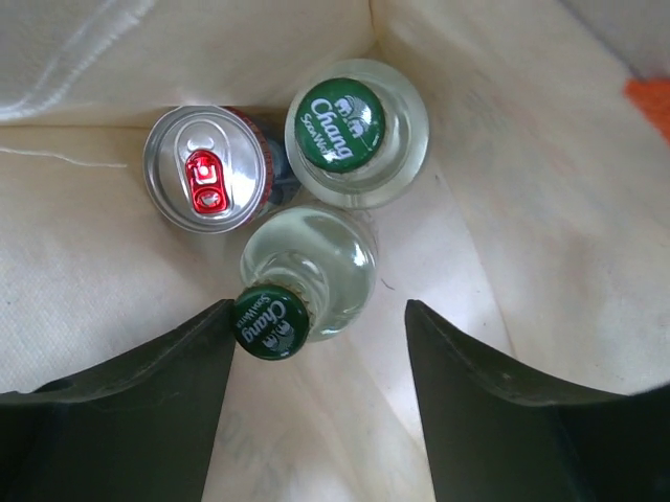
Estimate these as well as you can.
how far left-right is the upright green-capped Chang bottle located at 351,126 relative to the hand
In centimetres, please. 1.0 cm right
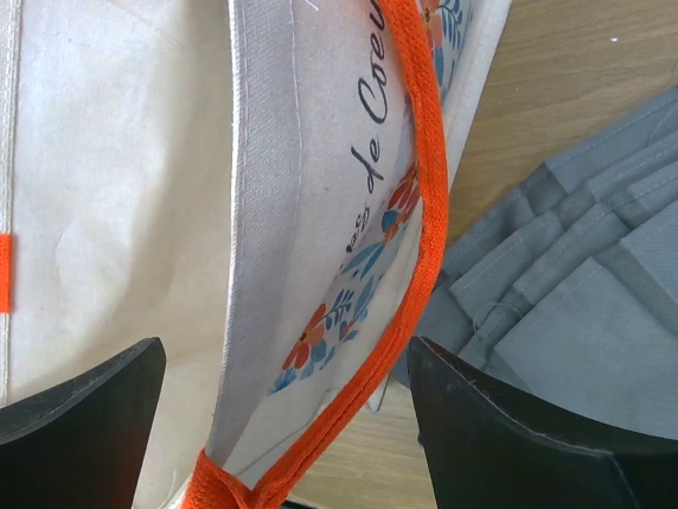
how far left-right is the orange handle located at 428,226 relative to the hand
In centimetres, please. 6.8 cm right
